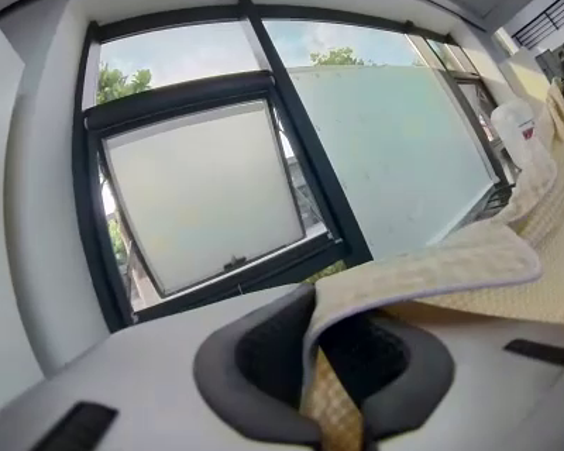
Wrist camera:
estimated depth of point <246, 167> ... 93.6cm
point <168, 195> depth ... 85.9cm
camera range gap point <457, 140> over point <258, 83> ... 43.4cm
